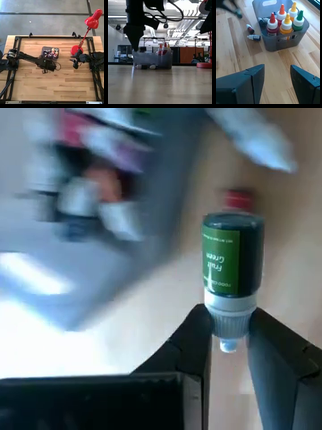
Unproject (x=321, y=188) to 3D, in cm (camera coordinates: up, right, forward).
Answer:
(4.2, 8.3, 13.9)

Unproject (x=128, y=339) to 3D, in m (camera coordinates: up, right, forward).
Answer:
(-0.059, -0.026, 0.248)

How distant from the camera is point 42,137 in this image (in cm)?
24.1

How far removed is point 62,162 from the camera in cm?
21.2

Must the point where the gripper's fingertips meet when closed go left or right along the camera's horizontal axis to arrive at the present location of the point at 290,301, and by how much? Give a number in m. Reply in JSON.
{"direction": "right", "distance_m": 0.049}

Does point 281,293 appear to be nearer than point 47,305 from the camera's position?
Yes

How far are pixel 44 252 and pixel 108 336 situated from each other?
9.5 cm

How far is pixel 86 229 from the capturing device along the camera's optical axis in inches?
8.66

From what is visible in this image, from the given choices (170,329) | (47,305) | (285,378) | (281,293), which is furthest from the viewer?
(47,305)

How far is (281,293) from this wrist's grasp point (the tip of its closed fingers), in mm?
74

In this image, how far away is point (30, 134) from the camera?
248 mm

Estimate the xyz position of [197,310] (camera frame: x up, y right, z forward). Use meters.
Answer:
(-0.014, 0.013, 0.099)

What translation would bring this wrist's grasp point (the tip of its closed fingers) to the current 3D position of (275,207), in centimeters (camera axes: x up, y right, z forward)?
(5.5, 3.6, 4.9)

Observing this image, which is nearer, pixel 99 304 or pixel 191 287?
pixel 191 287

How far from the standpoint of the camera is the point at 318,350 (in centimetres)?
6.6

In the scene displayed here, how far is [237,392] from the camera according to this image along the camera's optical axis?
20.1cm

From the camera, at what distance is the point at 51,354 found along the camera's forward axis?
316mm

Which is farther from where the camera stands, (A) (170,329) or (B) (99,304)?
(B) (99,304)

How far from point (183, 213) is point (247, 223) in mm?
114

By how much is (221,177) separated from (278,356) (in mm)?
127

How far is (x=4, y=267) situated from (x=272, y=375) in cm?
31.1

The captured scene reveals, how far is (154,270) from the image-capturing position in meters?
0.214

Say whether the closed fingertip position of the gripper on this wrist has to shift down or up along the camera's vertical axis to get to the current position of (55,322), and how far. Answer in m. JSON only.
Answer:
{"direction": "down", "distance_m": 0.031}

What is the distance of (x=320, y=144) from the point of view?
0.135 m

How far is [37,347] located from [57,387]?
0.319 meters

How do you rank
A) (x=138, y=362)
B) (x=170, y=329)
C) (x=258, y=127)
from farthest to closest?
(x=138, y=362) > (x=170, y=329) > (x=258, y=127)
